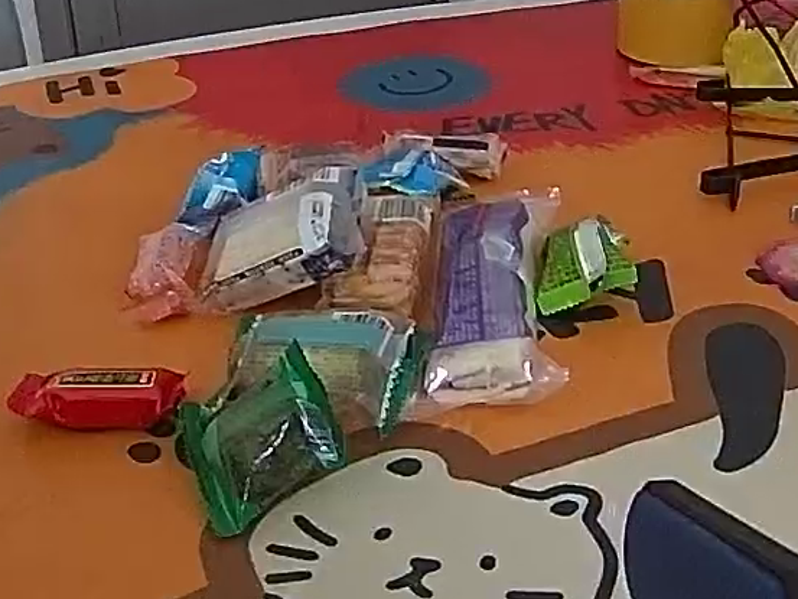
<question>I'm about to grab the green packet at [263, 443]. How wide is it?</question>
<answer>5.2 centimetres</answer>
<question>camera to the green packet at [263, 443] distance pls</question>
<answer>35.8 centimetres</answer>
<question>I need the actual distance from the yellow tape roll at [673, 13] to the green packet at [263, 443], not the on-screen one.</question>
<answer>43.9 centimetres</answer>
